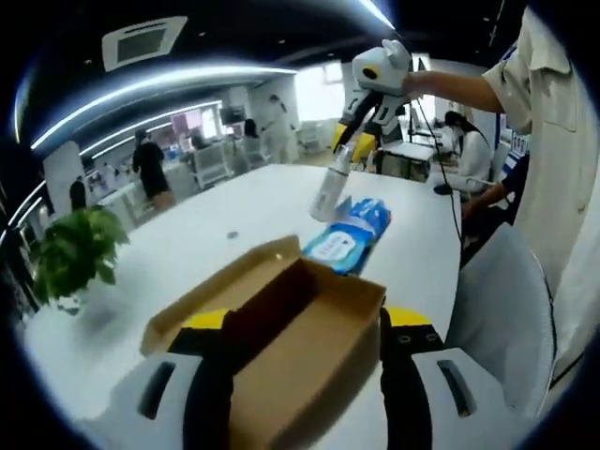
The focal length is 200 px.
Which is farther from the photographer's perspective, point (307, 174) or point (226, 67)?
point (226, 67)

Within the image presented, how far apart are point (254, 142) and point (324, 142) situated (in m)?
2.399

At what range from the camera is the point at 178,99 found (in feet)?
12.997

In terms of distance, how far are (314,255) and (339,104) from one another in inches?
205.65

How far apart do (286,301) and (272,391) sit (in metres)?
0.155

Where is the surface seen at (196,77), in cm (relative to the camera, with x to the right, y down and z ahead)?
(-270.9, -356.6, 327.6)

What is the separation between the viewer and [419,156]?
0.831m

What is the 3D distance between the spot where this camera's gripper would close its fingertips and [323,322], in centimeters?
21.6

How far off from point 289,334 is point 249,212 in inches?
19.87

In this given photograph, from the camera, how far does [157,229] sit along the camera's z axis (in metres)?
0.690

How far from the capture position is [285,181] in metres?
0.958

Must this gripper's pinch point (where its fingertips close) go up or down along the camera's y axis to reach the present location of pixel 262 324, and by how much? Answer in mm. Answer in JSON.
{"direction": "down", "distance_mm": 110}

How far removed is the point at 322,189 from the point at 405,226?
0.347 meters

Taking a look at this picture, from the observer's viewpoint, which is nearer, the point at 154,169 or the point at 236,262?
the point at 236,262

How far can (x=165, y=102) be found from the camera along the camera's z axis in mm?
3714

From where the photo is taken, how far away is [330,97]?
177.10 inches

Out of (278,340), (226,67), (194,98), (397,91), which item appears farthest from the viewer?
(194,98)

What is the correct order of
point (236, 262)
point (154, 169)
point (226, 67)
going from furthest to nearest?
1. point (226, 67)
2. point (154, 169)
3. point (236, 262)

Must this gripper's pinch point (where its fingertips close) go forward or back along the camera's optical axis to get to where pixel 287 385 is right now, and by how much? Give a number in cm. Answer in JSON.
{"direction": "forward", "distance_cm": 8.5}

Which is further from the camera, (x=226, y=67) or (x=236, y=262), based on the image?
(x=226, y=67)

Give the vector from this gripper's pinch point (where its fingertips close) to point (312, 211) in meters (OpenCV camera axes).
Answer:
(0.011, -0.069, 0.183)

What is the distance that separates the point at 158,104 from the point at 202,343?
637.4cm

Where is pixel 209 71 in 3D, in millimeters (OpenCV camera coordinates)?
(-2189, -3394, 3053)

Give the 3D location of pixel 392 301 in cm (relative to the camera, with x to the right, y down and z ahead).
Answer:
(15.7, 14.4, 32.2)

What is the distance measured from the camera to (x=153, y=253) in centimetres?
53.2

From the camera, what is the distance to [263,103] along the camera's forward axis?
5.355m

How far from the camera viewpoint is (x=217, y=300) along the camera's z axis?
1.137ft
